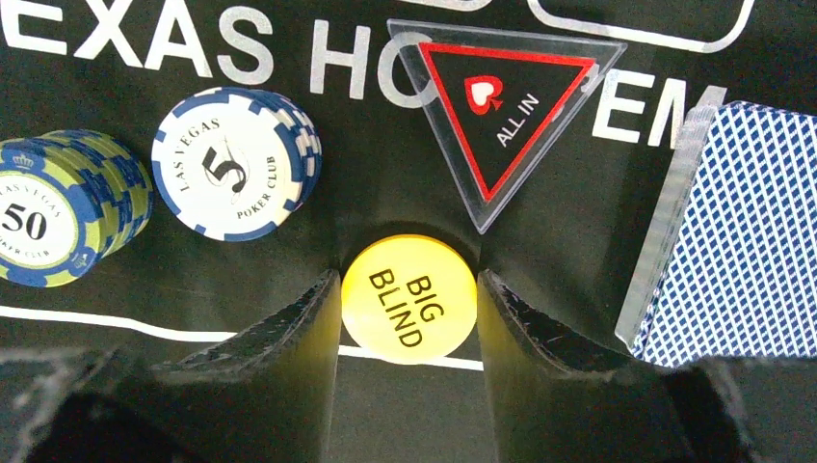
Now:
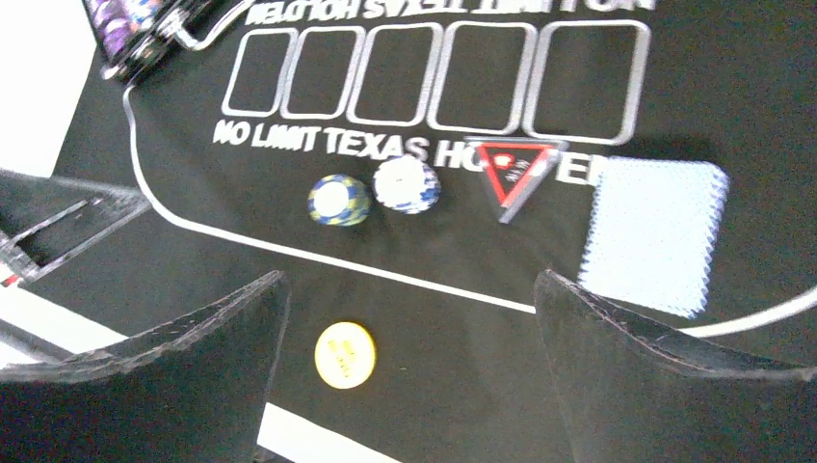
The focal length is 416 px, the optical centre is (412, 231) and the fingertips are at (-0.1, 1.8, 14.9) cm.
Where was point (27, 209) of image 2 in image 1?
out of view
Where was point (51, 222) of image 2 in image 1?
out of view
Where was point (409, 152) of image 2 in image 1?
[227, 53]
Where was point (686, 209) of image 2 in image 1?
out of view
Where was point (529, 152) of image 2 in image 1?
[546, 74]
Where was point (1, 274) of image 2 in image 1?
out of view
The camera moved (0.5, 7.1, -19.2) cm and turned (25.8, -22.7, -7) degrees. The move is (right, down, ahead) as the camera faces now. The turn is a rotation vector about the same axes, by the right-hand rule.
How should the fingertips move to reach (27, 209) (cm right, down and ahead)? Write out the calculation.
Same point in image 1: out of view, so can't triangulate
Depth ≈ 24.0 cm
Right of the camera ≈ -22.5 cm
Down from the camera ≈ -1.3 cm
From the fingertips = (right, down, depth) - fingertips = (-22.5, -1.3, 24.0) - (-0.1, 1.8, 14.9) = (-22.4, -3.1, 9.1) cm
Is that point where the fingertips would close? no
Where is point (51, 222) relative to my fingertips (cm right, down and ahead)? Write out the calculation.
Same point in image 1: out of view, so can't triangulate
Depth ≈ 24.7 cm
Right of the camera ≈ -21.7 cm
Down from the camera ≈ -0.6 cm
From the fingertips = (right, down, depth) - fingertips = (-21.7, -0.6, 24.7) - (-0.1, 1.8, 14.9) = (-21.6, -2.4, 9.8) cm
Is that point where the fingertips would close? no
